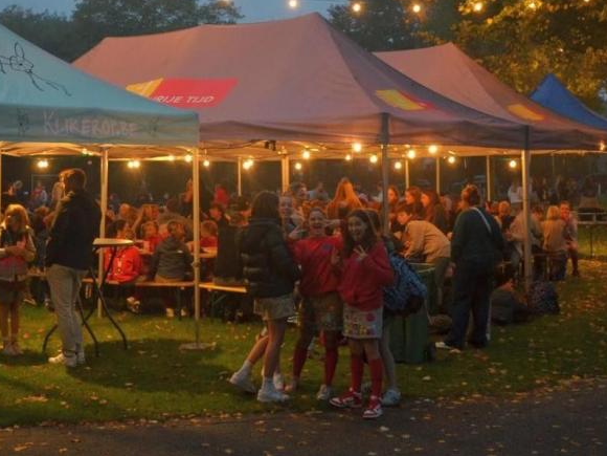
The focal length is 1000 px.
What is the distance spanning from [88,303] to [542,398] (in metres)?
7.60

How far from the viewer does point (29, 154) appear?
48.2ft

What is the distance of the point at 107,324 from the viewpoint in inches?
480

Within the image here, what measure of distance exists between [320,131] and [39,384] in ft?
14.9

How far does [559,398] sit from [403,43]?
179ft

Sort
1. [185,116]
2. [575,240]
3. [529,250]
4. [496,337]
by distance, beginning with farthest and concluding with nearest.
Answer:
1. [575,240]
2. [529,250]
3. [496,337]
4. [185,116]

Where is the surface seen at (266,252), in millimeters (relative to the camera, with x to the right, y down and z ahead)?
(-288, 187, 7789)

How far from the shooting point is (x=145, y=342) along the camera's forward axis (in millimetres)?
10995

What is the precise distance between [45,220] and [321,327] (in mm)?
7456

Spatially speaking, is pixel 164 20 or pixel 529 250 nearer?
pixel 529 250

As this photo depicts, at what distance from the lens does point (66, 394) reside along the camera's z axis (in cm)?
840

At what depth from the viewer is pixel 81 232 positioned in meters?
9.28

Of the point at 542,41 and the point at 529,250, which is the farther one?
the point at 542,41

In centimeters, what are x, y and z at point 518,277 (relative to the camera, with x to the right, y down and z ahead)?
(332, 76, 1541)

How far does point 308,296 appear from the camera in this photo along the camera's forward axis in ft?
26.1

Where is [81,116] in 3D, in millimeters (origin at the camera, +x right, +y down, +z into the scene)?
(-1899, -948, 8609)

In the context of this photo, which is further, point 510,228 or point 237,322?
point 510,228

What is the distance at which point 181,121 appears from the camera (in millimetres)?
9312

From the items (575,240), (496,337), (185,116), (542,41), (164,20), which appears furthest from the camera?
(164,20)

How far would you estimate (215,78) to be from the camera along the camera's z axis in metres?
13.6

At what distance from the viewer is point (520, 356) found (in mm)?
10093

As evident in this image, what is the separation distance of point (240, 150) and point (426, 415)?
9196 millimetres

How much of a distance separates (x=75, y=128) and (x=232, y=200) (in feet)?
22.1
